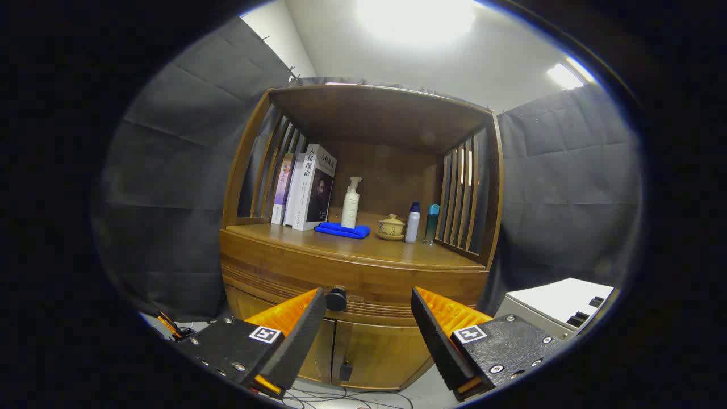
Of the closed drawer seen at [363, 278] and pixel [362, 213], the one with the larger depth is pixel [362, 213].
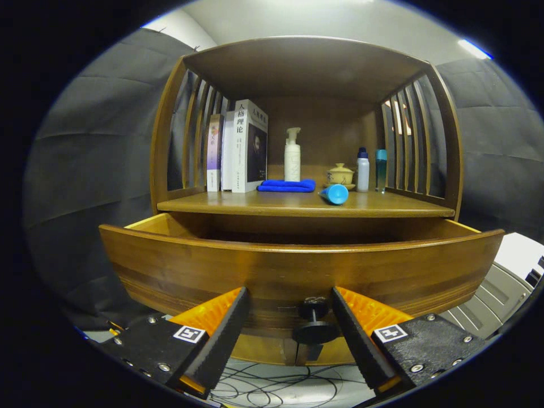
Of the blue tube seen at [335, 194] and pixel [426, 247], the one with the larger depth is the blue tube seen at [335, 194].
